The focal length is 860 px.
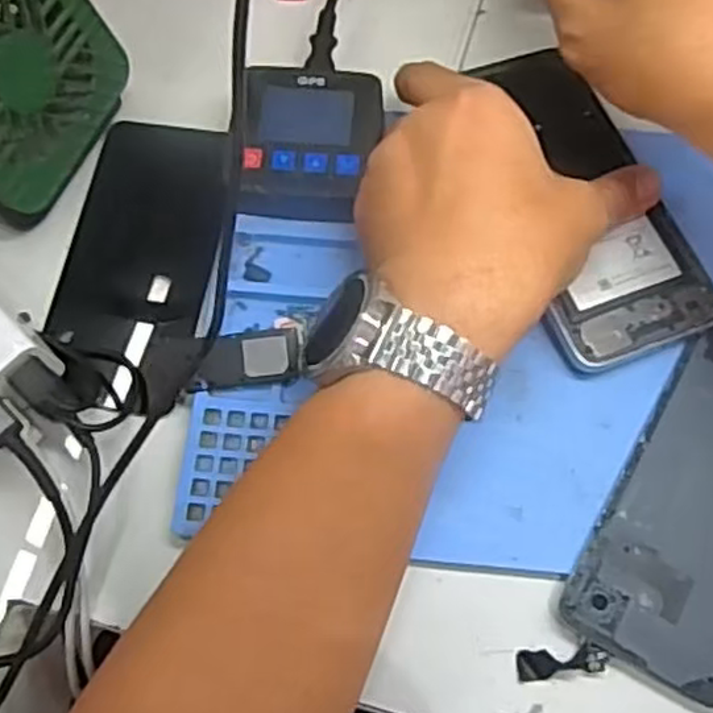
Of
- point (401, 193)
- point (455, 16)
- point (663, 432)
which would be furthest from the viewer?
point (455, 16)

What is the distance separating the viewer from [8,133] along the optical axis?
382 mm

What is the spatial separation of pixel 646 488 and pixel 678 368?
0.058 m

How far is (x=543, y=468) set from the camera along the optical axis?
0.367 meters

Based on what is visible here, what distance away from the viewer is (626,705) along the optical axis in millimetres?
337

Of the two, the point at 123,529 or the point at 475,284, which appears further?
the point at 123,529

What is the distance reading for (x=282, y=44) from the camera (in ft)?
1.553

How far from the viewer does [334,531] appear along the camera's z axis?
0.966ft

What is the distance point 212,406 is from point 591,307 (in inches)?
6.77

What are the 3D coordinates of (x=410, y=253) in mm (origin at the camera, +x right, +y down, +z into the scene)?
(20, -38, 319)

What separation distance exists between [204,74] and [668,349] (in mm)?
281

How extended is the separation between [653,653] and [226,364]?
21.2cm

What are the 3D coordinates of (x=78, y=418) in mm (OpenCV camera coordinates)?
(-121, 27, 376)

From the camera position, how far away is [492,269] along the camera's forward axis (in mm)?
304

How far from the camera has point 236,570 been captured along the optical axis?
0.296 metres

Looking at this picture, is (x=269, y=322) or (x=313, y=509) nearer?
(x=313, y=509)

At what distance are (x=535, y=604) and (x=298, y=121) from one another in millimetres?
239

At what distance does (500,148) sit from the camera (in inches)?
12.84

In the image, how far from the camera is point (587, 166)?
41.9 centimetres

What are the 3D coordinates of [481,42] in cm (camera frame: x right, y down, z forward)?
(6.7, -16.7, 45.8)

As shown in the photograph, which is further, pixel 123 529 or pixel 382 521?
pixel 123 529

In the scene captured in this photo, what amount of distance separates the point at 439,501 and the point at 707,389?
13.0cm

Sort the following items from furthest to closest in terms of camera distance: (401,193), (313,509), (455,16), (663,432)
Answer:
(455,16) > (663,432) > (401,193) > (313,509)
